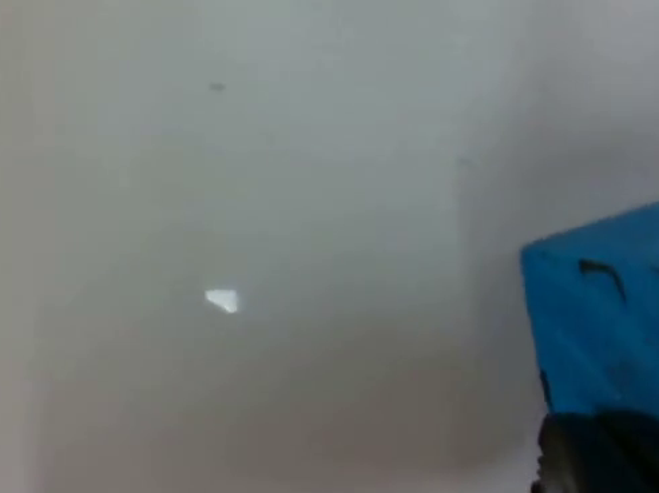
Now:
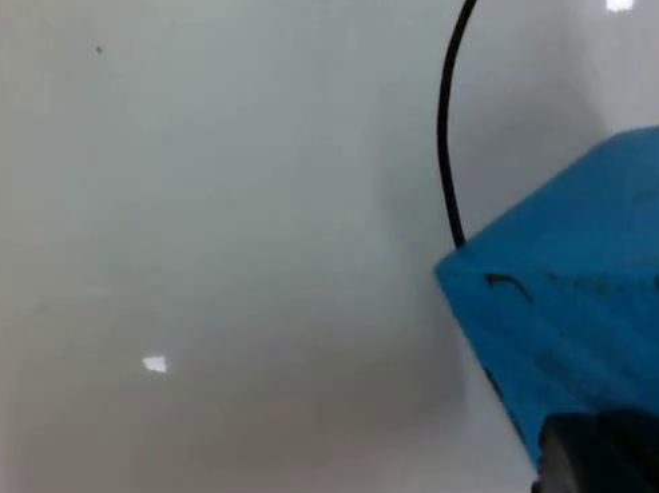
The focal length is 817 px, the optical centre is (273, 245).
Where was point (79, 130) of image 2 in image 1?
out of view
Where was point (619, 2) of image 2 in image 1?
out of view
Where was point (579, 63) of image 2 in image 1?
out of view
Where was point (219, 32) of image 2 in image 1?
out of view
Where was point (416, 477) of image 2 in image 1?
out of view
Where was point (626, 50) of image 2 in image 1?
out of view
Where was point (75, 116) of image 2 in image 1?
out of view
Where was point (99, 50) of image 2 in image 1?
out of view
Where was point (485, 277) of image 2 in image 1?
moved
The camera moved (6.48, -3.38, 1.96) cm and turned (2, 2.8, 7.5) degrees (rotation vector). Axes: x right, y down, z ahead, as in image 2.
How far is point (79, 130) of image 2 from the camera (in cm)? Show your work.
In image 1: out of view, so can't triangulate
Depth ≈ 13.0 cm
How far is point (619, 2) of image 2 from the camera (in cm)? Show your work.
In image 1: out of view, so can't triangulate
Depth ≈ 17.8 cm
